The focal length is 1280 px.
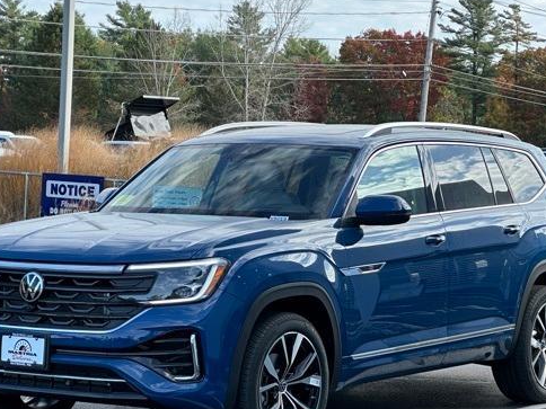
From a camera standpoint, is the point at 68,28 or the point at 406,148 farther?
the point at 68,28

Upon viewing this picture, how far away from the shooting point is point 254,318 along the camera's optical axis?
6434mm

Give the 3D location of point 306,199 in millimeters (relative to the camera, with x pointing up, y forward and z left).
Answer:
(26, 7371, -191)

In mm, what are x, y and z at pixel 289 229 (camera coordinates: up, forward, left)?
(-133, 6879, -88)

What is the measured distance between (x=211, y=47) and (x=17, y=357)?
231ft

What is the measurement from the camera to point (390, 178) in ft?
25.7

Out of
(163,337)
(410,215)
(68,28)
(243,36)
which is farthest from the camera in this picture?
(243,36)

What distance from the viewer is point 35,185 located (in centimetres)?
2134

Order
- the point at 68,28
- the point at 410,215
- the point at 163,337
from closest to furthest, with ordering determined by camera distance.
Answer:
the point at 163,337 < the point at 410,215 < the point at 68,28

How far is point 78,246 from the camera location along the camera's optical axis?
646 centimetres

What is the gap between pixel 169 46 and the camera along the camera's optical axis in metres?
76.2

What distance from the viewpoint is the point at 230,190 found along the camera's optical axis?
7.54m

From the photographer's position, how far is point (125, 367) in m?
6.17

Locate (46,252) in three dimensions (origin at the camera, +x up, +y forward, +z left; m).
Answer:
(-0.24, 6.45, 1.14)

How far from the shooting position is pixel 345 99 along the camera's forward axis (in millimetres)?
79679

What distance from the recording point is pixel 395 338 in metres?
7.42

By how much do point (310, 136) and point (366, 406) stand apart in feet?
6.48

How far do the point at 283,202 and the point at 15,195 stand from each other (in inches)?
585

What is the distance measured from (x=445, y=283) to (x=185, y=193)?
1663mm

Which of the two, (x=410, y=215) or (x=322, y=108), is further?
(x=322, y=108)

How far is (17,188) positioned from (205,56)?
5741 centimetres

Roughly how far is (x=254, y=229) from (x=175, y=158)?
1.64m

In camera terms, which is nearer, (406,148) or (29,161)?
(406,148)
